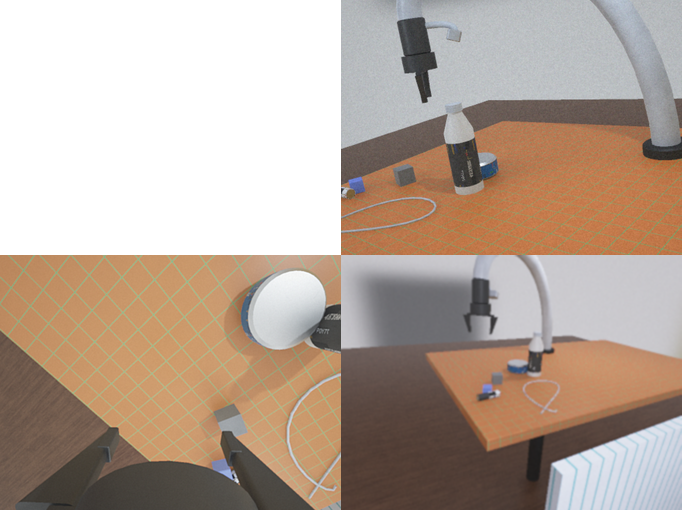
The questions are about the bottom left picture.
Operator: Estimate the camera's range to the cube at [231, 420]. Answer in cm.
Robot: 26.5 centimetres
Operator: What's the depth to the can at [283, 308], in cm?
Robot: 21.4 centimetres
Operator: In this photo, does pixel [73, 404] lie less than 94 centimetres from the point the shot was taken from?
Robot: No
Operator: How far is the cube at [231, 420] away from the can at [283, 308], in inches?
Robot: 5.9 inches
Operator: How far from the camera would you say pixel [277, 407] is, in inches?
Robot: 11.5 inches
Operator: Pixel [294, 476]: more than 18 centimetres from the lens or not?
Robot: Yes
